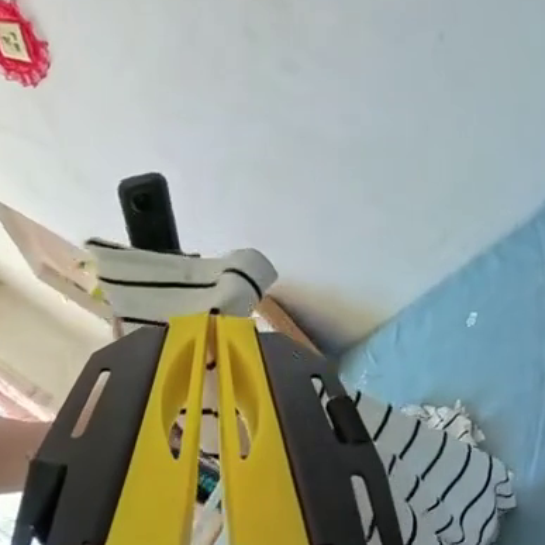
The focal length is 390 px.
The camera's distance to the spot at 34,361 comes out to 309.4 centimeters.
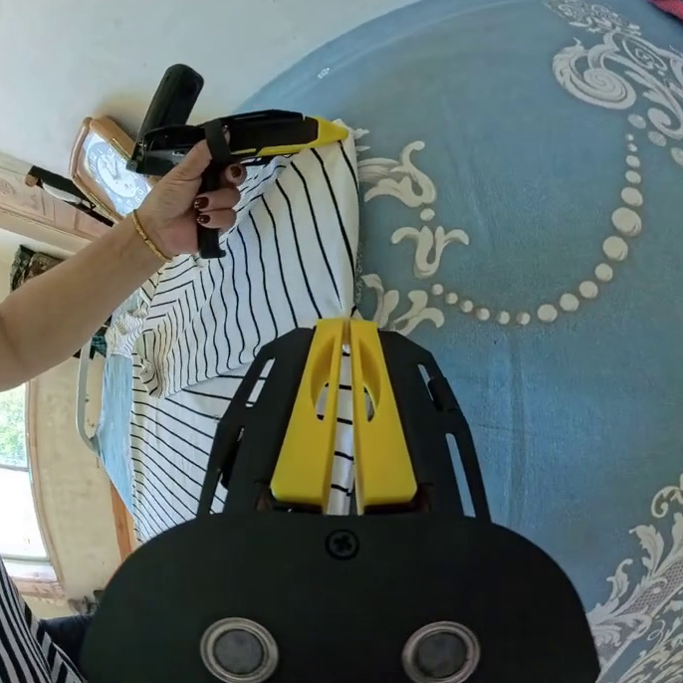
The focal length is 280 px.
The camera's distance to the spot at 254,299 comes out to 24.8 centimeters.
